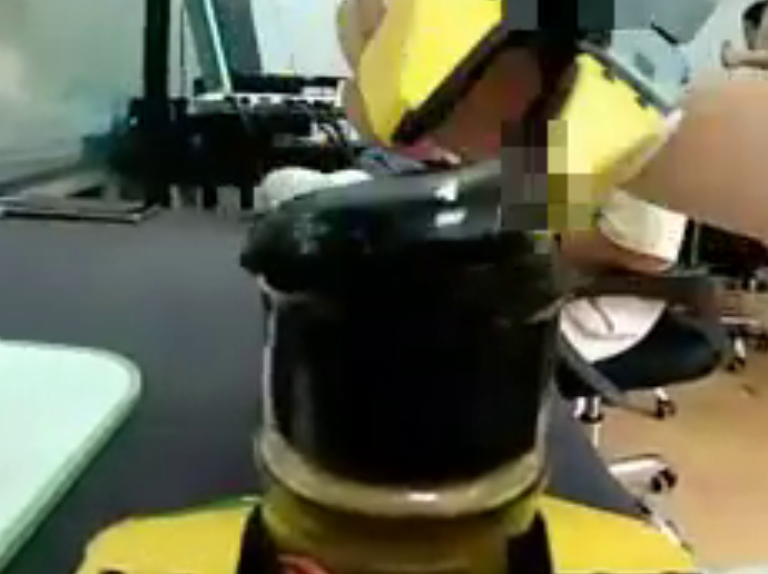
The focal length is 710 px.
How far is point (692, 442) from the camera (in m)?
1.669
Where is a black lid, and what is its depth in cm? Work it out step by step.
Location: (409, 348)
Opposite edges: (388, 178), (433, 481)
Apparent size = √((433 - 388)² + (481 - 178)²) = 306 px
True size ≈ 3.6 cm
Distance from the camera = focal length × true size / apparent size = 710 × 3.6 / 306 = 8.4 cm
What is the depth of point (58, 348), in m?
0.320
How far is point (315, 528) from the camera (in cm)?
8.2
